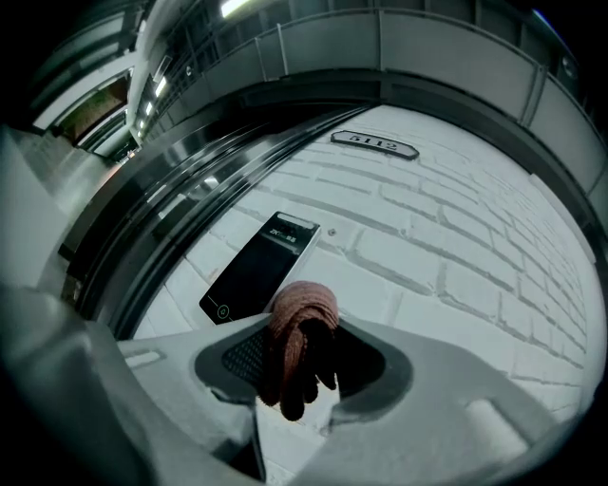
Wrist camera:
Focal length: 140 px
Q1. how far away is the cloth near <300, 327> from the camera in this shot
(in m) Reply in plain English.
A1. That's 0.075 m.

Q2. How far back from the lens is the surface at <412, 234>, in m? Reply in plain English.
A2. 0.183 m or so.

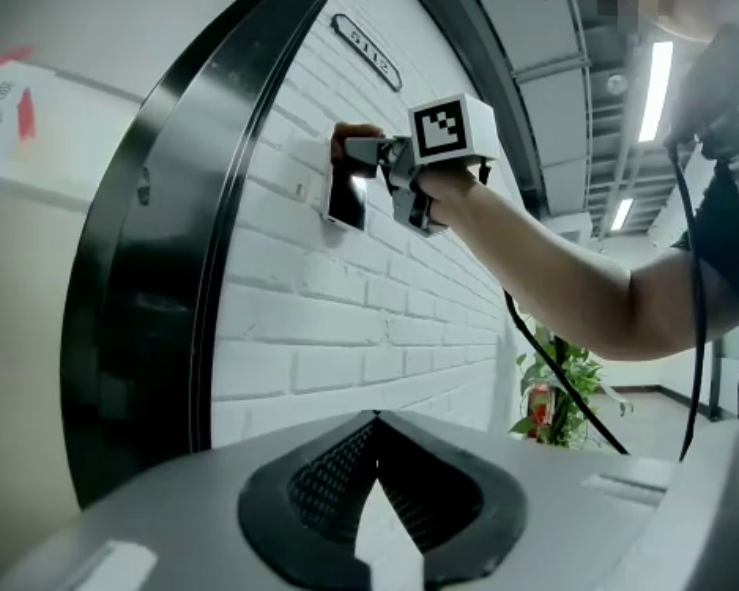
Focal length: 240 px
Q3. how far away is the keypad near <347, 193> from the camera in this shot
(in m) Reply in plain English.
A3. That's 0.344 m.

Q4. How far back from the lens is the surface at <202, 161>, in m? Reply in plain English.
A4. 0.182 m or so.

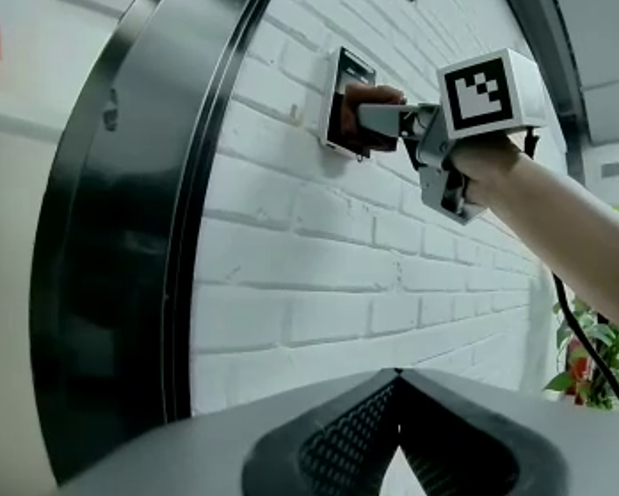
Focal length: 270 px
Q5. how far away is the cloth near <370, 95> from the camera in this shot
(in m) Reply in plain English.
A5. That's 0.285 m.

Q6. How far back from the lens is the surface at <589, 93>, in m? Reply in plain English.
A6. 1.645 m or so.

